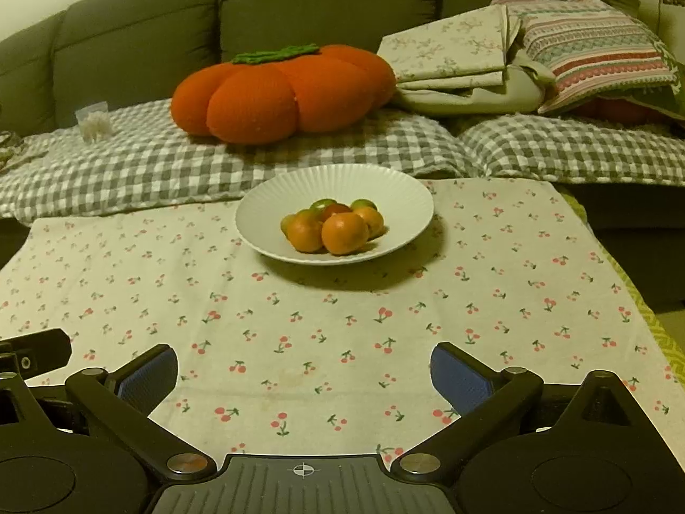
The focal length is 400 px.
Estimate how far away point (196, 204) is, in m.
0.538
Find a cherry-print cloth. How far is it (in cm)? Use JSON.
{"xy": [293, 358], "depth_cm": 30.6}
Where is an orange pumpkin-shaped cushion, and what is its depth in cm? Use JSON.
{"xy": [261, 96], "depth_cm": 49.5}
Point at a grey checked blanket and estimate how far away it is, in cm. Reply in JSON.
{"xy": [149, 166], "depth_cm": 56.1}
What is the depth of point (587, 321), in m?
0.278
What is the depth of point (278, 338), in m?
0.327
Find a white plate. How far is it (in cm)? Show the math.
Location: (403, 199)
Edges: (236, 224), (433, 204)
Apparent size = sqrt((433 - 236)^2 + (224 - 204)^2) = 198 px
True size ≈ 20.8 cm
Distance = focal length * true size / apparent size = 400 * 20.8 / 198 = 42.0 cm
